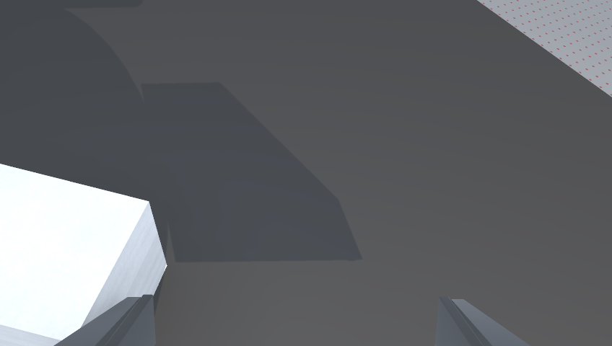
In the plane normal to the approach direction, the tool must move to align with the block by 0.049 m left and 0.018 m up.
I need to move sideways to line up with pixel x=211, y=96, and the move is 0.036 m left.
The gap between the jaw tips and pixel x=320, y=213 is about 0.053 m.
To center pixel x=441, y=152 on the tool axis, the gripper moves 0.059 m right and 0.027 m up.
